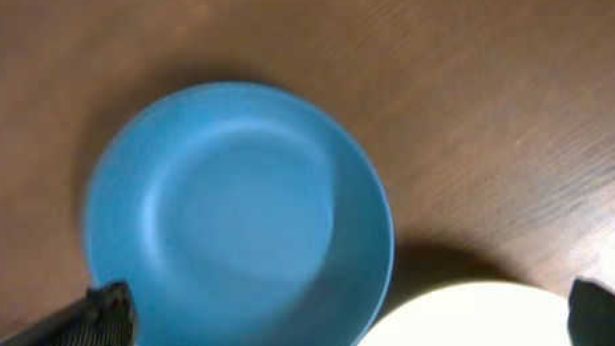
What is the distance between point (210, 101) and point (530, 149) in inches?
8.85

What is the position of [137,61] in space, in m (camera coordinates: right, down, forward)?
(-0.127, -0.084, 0.329)

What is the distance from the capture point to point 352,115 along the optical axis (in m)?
0.31

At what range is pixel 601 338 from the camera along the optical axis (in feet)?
0.26

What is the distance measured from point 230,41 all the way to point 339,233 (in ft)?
0.53

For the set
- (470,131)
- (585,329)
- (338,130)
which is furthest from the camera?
(470,131)

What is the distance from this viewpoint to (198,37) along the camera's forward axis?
31.9 centimetres

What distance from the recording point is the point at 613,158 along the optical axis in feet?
0.94

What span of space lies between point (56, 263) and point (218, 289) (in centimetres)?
13.3

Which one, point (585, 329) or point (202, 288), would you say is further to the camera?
point (202, 288)

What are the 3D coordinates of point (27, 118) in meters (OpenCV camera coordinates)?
(-0.216, -0.043, 0.348)

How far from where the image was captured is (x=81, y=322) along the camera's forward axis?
81mm

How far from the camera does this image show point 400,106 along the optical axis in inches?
11.96

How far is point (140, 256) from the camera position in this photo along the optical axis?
1.052ft

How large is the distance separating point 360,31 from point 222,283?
0.21 metres

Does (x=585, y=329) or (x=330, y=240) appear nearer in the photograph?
(x=585, y=329)

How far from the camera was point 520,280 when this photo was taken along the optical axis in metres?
0.31

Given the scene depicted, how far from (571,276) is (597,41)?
0.17 metres

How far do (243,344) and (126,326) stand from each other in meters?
0.24

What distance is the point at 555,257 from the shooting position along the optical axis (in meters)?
0.30

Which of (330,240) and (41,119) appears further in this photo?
(41,119)

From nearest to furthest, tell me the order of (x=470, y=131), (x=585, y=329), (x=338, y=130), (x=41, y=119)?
1. (x=585, y=329)
2. (x=338, y=130)
3. (x=470, y=131)
4. (x=41, y=119)

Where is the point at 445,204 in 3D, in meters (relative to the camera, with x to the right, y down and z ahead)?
(0.101, 0.023, 0.308)
